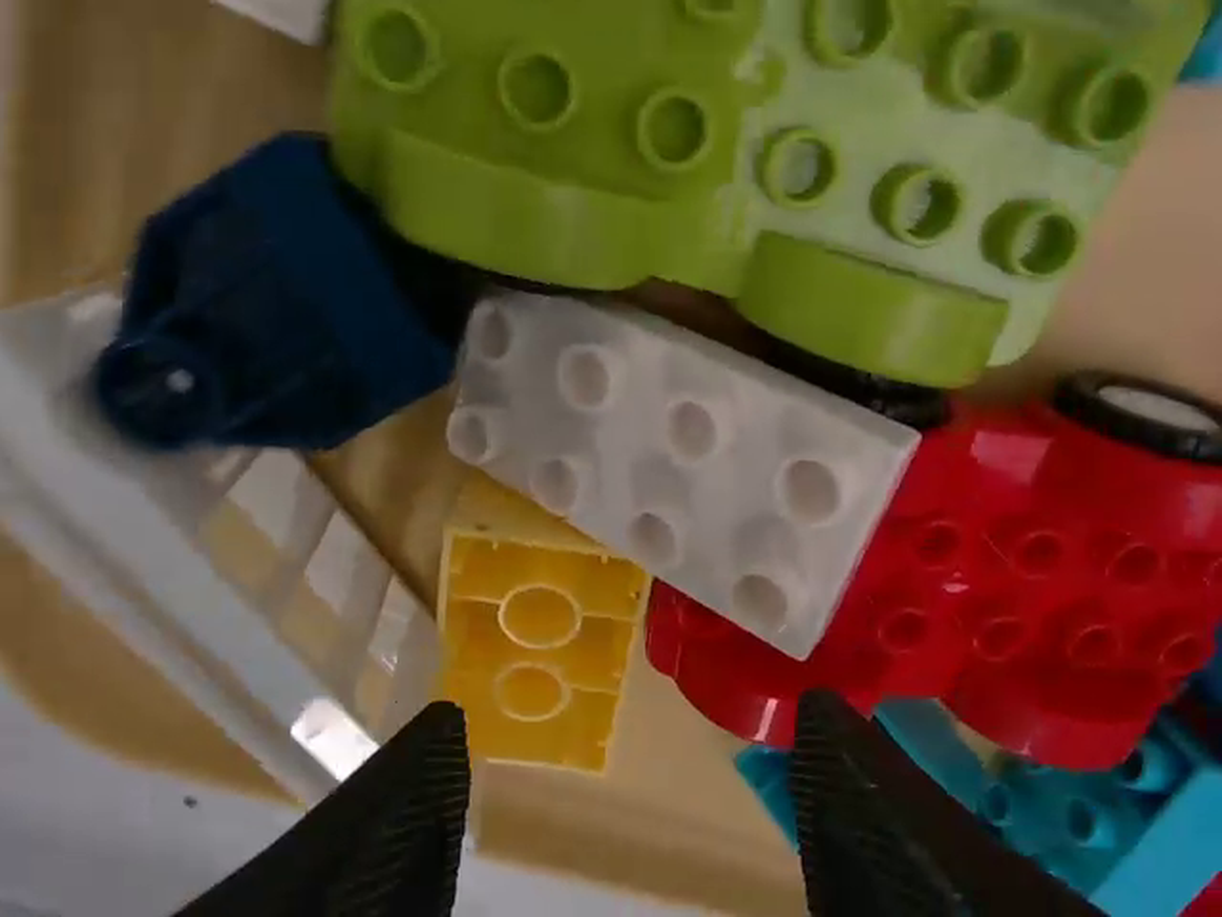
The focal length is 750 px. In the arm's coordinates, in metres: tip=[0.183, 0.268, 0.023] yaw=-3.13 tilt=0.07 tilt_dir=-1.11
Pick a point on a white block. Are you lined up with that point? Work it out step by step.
White block: at (669, 449)
Spot straight below the gripper: (635, 616)
Offset right in the image: about 0.004 m
Offset up in the image: about 0.031 m
Image right, in the arm's axes = (cos(yaw), sin(yaw)) = (cos(-3.13), sin(-3.13)) = (-1.000, -0.012)
Image up, in the arm's axes = (-sin(yaw), cos(yaw)) = (0.012, -1.000)
Move = offset right * image right + offset up * image up = 0.004 * (-1.000, -0.012) + 0.031 * (0.012, -1.000) = (-0.004, -0.031) m
Target = tip + move = (0.183, 0.268) + (-0.004, -0.031) = (0.179, 0.237) m
Distance to move = sqrt((-0.004)^2 + (-0.031)^2) = 0.031 m
Lined up (within 0.02 m)? 0.031 >= 0.02, so no
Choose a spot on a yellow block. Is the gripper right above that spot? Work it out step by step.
Yellow block: at (537, 652)
Spot straight below the gripper: (635, 616)
Offset right in the image: about -0.016 m
Offset up in the image: about -0.009 m
Image right, in the arm's axes = (cos(yaw), sin(yaw)) = (cos(-3.13), sin(-3.13)) = (-1.000, -0.012)
Image up, in the arm's axes = (-sin(yaw), cos(yaw)) = (0.012, -1.000)
Move = offset right * image right + offset up * image up = -0.016 * (-1.000, -0.012) + (-0.009) * (0.012, -1.000) = (0.016, 0.009) m
Target = tip + move = (0.183, 0.268) + (0.016, 0.009) = (0.199, 0.277) m
Distance to move = sqrt(0.016^2 + 0.009^2) = 0.018 m
Lined up (within 0.02 m)? 0.018 < 0.02, so yes
